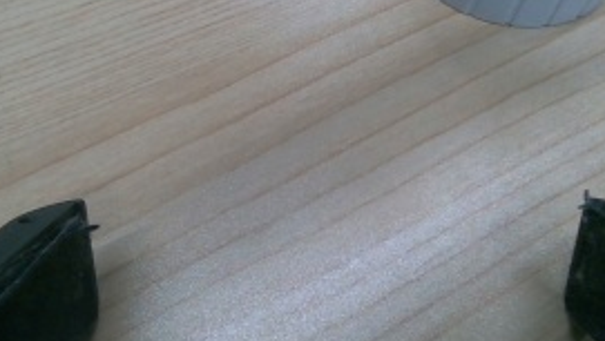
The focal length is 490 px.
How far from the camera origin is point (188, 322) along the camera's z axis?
0.09 meters

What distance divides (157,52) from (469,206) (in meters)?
0.08

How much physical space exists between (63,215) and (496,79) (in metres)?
0.10

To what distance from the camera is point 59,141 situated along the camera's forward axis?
0.11 meters

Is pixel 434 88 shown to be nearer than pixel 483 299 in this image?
No

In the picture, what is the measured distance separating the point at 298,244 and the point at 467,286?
1.37 inches

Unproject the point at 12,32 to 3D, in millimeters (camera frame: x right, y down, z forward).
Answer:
(-77, -37, 126)

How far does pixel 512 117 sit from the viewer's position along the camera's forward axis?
11.7cm

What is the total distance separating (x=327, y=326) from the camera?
0.302ft

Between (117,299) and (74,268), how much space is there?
0.78 inches

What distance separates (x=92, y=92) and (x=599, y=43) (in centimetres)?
12.9

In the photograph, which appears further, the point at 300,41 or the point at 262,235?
the point at 300,41

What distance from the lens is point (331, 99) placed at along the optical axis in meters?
0.12

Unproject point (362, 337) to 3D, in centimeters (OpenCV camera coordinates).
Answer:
(1.1, 3.2, 9.1)

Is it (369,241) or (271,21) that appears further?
(271,21)

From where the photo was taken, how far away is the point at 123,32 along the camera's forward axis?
0.416ft

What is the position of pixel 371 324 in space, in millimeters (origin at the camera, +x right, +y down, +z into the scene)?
(13, 30, 93)

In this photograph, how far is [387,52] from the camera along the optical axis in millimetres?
126

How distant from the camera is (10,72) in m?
0.12

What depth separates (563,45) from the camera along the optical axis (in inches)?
5.06
